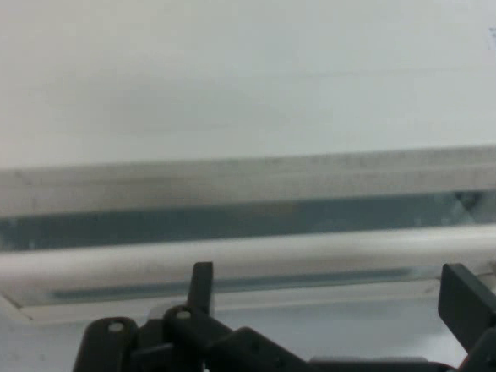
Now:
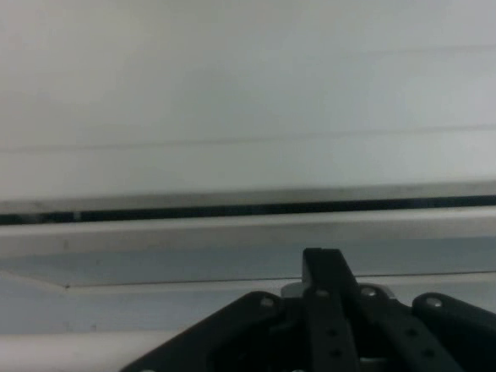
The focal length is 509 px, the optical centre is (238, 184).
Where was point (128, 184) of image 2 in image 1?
[88, 158]
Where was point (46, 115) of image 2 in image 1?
[30, 115]
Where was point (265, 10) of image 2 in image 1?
[187, 52]
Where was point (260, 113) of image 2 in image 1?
[183, 114]
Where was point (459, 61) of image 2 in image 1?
[314, 83]
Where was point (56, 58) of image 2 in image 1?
[38, 80]
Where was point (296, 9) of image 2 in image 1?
[208, 52]
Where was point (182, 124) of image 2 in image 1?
[128, 121]
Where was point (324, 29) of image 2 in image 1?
[227, 63]
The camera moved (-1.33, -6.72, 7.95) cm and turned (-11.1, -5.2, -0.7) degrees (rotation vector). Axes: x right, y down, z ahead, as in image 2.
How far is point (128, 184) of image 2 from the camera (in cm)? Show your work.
In image 1: (88, 158)
Lens distortion: small
Without the rotation = (88, 158) rotated by (11.1, 5.2, 0.7) degrees = (134, 57)
Disparity in y = 57 - 184 = -127 px
Pixels from centre = 57 - 184 = -127 px
Depth = (focal length * move down - pixels from centre * move ahead) / disparity = (509 * (-6.72) - (-127) * 7.95) / (-127) = (-3420.48 - (-1009.65)) / (-127) = -2410.83 / (-127) = 19.0 cm
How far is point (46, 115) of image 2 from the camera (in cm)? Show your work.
In image 1: (30, 115)
Lens distortion: small
Without the rotation = (30, 115) rotated by (11.1, 5.2, 0.7) degrees = (75, 12)
Disparity in y = 12 - 115 = -103 px
Pixels from centre = 12 - 184 = -172 px
Depth = (focal length * move down - pixels from centre * move ahead) / disparity = (509 * (-6.72) - (-172) * 7.95) / (-103) = (-3420.48 - (-1367.4)) / (-103) = -2053.08 / (-103) = 19.9 cm
